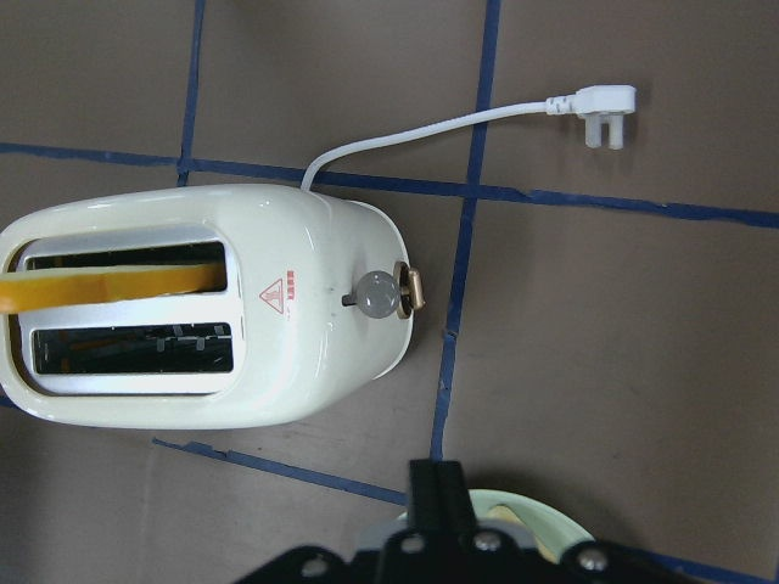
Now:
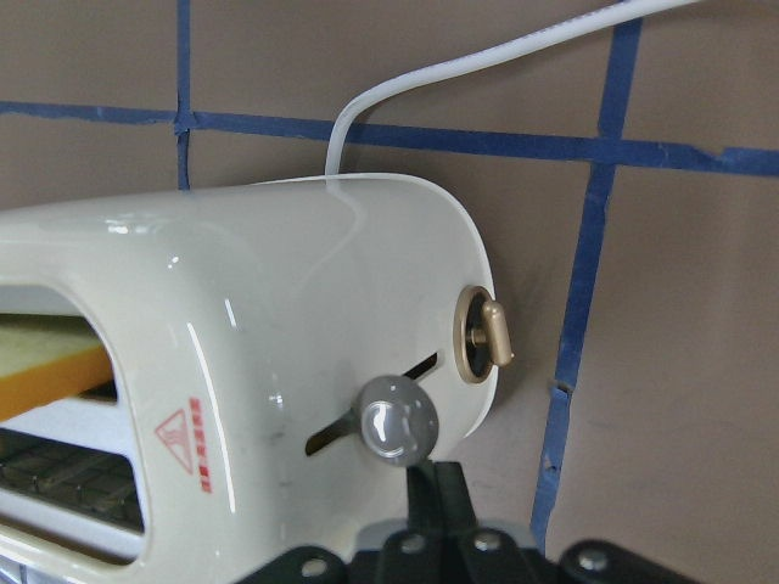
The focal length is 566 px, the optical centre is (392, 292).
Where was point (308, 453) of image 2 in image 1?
[342, 303]
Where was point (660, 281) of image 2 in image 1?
[503, 263]
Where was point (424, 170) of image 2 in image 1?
[363, 201]
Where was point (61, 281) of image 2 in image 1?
[205, 219]
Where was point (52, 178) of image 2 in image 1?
[49, 205]
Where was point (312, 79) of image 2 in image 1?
[288, 142]
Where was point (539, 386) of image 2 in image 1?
[436, 334]
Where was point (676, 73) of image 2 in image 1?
[505, 151]
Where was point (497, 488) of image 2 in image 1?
[410, 409]
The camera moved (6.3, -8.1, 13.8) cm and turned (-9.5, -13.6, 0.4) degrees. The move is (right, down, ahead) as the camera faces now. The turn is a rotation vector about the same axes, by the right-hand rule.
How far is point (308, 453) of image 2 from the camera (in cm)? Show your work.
Same point in image 1: (342, 303)
Lens distortion: small
Corrected for the turn = (342, 303) rotated by (9.5, 13.6, -0.4) degrees = (477, 208)
Shift in y = 208 - 453 = -245 px
Pixels from centre = 208 - 292 = -84 px
Depth = (focal length × move down - pixels from centre × move ahead) / shift = (566 × (-8.1) - (-84) × 13.8) / (-245) = (-4584.6 - (-1159.2)) / (-245) = -3425.4 / (-245) = 14.0 cm
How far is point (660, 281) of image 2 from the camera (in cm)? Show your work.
Same point in image 1: (503, 263)
Lens distortion: small
Corrected for the turn = (503, 263) rotated by (9.5, 13.6, -0.4) degrees = (657, 159)
Shift in y = 159 - 281 = -122 px
Pixels from centre = 159 - 292 = -133 px
Depth = (focal length × move down - pixels from centre × move ahead) / shift = (566 × (-8.1) - (-133) × 13.8) / (-122) = (-4584.6 - (-1835.4)) / (-122) = -2749.2 / (-122) = 22.5 cm
